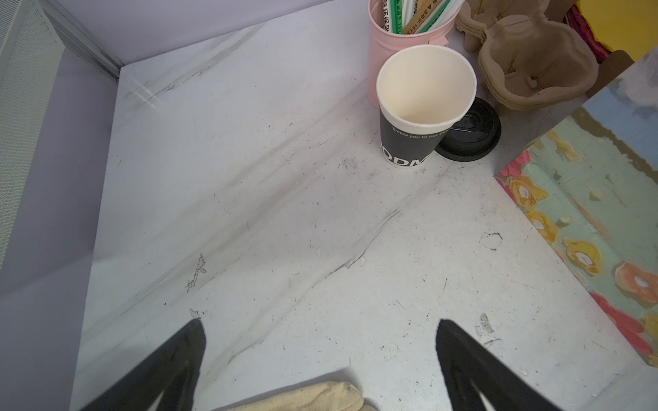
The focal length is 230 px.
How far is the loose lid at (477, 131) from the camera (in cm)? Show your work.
Actual size: about 7.8 cm
Edge pixels: (454, 160), (495, 110)
Size in pixels = sqrt((495 - 454)^2 + (160 - 110)^2) = 65 px
Distance from the camera = focal length * actual size / size in pixels = 230 * 7.8 / 65 = 27.6 cm
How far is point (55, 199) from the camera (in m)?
0.342
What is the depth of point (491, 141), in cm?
29.1
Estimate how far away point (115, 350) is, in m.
0.306
